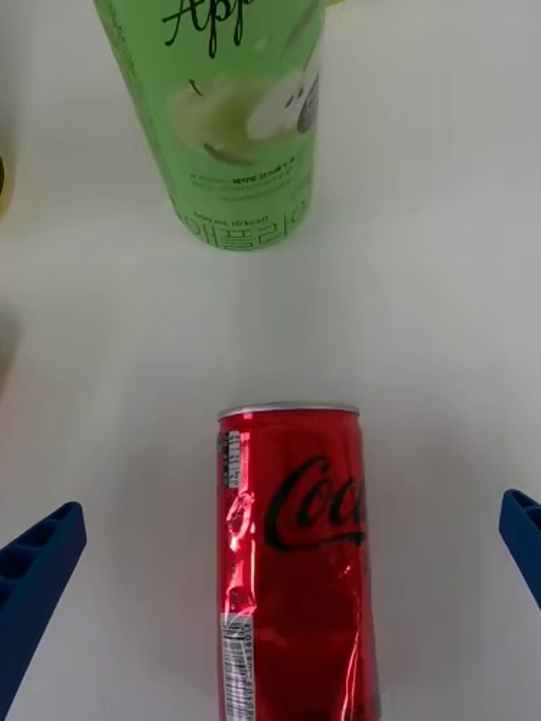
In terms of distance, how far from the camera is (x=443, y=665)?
211 millimetres

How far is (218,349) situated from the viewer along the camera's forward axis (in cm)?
24.3

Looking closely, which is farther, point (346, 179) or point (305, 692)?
point (346, 179)

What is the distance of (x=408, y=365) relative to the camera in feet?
0.784

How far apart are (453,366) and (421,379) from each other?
1.5 centimetres

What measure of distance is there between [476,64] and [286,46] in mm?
179

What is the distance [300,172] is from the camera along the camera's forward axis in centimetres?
21.0

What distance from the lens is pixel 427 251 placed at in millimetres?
251

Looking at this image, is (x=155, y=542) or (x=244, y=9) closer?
(x=244, y=9)

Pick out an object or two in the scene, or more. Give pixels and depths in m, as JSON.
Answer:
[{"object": "red can", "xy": [296, 586], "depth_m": 0.170}]

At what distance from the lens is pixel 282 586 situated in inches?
6.70

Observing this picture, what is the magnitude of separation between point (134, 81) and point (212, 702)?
0.212 meters

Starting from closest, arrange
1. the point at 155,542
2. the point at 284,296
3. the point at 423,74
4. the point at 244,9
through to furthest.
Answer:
the point at 244,9, the point at 155,542, the point at 284,296, the point at 423,74

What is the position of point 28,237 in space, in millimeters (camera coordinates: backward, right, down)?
(-258, -109, -56)

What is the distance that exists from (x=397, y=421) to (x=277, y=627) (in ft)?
0.324

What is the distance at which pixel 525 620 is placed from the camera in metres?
0.214

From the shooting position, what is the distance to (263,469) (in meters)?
0.179

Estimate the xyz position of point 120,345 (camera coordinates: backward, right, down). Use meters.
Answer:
(-0.245, -0.064, -0.007)
